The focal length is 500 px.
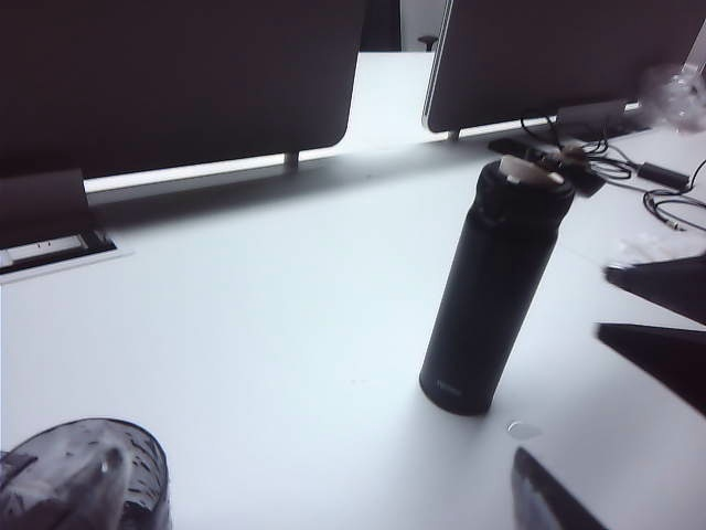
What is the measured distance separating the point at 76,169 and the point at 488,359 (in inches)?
18.98

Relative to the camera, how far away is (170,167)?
658 mm

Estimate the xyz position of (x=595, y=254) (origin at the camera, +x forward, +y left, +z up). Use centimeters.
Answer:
(68.9, -31.9, 1.6)

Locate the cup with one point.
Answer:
[89,480]

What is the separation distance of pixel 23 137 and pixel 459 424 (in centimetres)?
52.4

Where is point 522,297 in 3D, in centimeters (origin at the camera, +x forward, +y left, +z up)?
(35.9, -11.5, -2.2)

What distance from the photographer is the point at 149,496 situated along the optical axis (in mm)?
223

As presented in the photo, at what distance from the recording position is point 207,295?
19.45 inches

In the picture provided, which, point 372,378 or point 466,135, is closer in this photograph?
point 372,378

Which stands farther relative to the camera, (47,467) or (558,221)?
(558,221)

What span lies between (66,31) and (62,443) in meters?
0.440

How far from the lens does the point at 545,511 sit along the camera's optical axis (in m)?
0.079

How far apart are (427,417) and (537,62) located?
0.874m

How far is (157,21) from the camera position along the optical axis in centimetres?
55.3

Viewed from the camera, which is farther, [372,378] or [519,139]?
[519,139]

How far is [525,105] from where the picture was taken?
1.080 meters

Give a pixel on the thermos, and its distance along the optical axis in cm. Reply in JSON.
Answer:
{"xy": [491, 299], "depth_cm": 36.4}

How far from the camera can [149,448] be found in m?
0.245

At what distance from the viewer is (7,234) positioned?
0.528 meters
